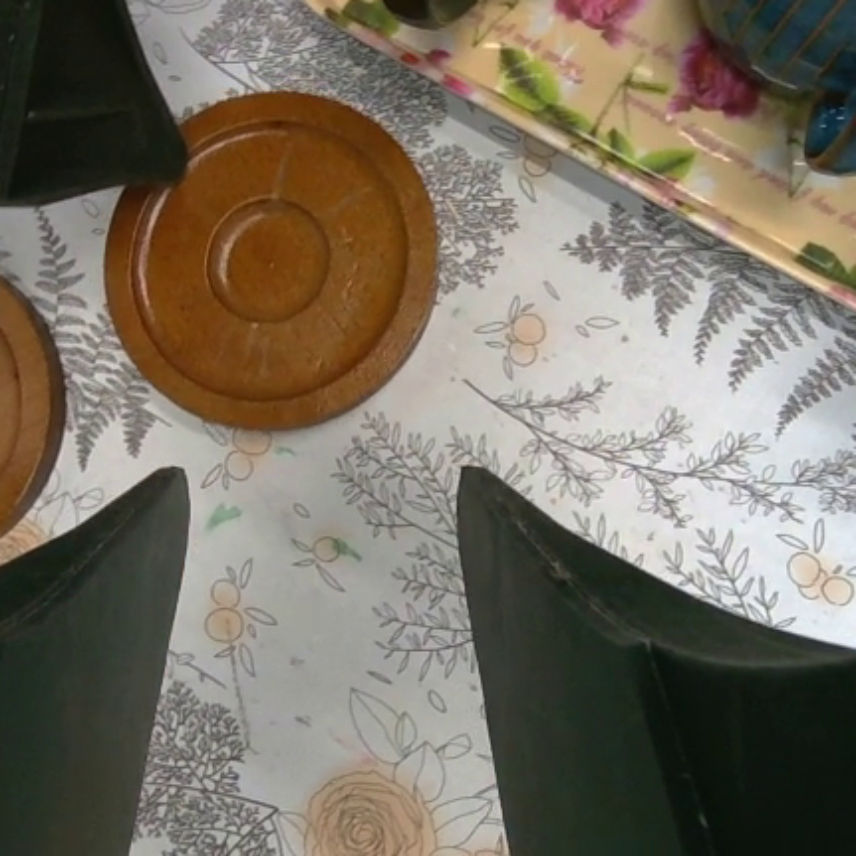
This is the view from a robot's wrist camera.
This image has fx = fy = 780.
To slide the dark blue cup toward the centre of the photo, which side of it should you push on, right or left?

right

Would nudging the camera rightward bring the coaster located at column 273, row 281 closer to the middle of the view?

no

